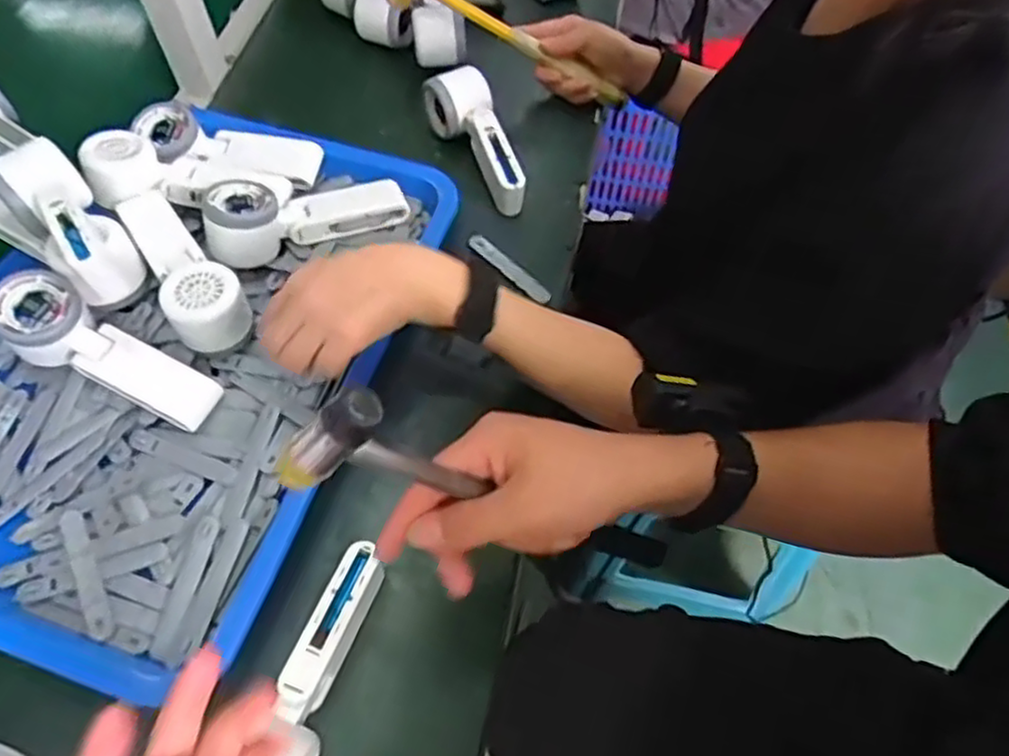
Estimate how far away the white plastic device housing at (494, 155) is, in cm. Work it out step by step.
Endpoints: (448, 70), (509, 217)
Physical size ≈ 15.0 cm
Size in pixels = sqrt((509 - 448)^2 + (217 - 70)^2) = 159 px
Focal length ≈ 700 px
Distance from the camera = focal length * physical size / size in pixels = 700 * 15.0 / 159 = 66.0 cm
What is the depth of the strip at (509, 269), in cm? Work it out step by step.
Endpoints: (470, 237), (548, 302)
Physical size ≈ 9.0 cm
Size in pixels = sqrt((548 - 470)^2 + (302 - 237)^2) = 102 px
Distance from the camera = focal length * physical size / size in pixels = 700 * 9.0 / 102 = 61.8 cm
